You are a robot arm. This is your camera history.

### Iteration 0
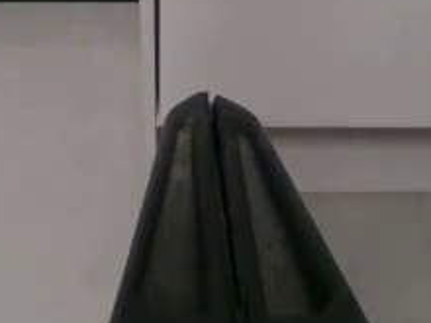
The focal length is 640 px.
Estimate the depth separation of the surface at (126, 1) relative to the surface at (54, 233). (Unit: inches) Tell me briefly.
About 5.8 inches further away.
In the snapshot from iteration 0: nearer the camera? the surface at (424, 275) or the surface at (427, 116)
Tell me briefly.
The surface at (427, 116), I think.

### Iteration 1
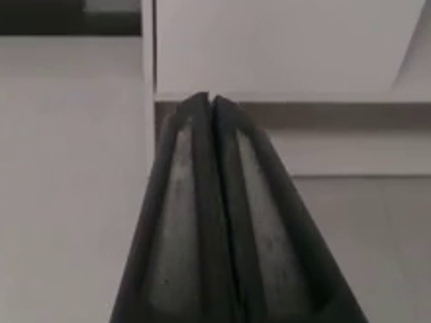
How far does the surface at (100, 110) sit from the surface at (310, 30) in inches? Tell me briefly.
My estimate is 13.4 inches.
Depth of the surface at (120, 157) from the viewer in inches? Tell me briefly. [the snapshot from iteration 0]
Looks like 27.0 inches.

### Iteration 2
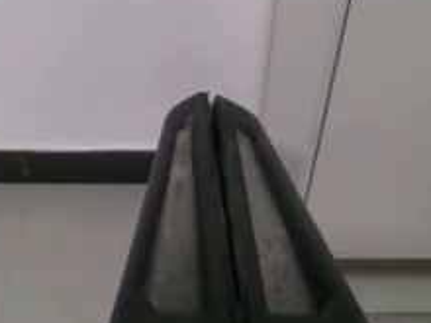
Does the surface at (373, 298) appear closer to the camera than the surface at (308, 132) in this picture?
no
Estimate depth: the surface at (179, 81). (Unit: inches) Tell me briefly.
It's roughly 38.5 inches from the lens.
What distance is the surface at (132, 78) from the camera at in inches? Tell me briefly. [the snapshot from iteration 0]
Around 28.6 inches.
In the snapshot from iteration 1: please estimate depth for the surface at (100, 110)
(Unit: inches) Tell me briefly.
Looks like 33.4 inches.
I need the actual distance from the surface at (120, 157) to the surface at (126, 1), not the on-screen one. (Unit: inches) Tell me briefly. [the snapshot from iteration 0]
8.5 inches
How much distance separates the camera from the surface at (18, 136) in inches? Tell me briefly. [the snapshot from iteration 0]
It's 26.9 inches away.
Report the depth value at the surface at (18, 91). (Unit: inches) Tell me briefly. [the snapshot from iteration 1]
Roughly 33.6 inches from the viewpoint.
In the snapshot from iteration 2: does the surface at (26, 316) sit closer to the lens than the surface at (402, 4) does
no
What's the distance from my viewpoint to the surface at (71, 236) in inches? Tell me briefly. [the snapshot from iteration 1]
It's roughly 28.5 inches from the lens.
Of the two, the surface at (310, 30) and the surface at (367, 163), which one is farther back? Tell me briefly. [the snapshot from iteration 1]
The surface at (367, 163) is further away.
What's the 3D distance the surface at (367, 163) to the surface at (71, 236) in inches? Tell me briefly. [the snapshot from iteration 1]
They're about 14.5 inches apart.
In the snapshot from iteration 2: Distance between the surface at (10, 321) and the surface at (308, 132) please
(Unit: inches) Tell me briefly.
About 20.0 inches apart.
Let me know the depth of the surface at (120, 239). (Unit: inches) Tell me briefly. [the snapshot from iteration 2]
That's 38.7 inches.
